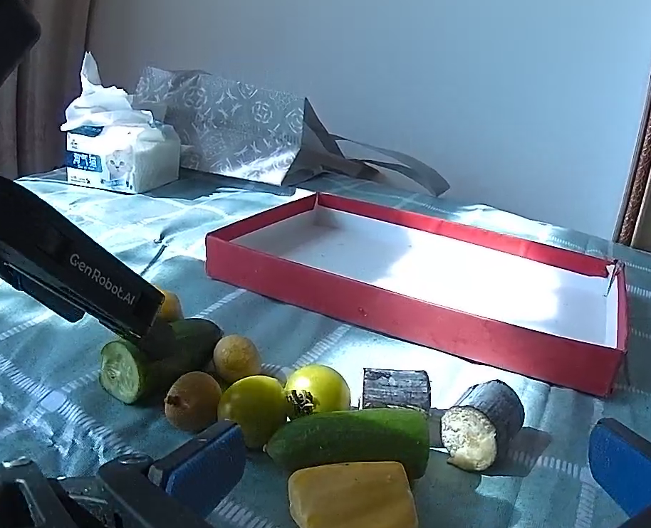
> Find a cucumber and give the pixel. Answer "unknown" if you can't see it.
(159, 367)
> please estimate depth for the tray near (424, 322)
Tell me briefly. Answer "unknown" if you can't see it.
Estimated at 33.9 centimeters.
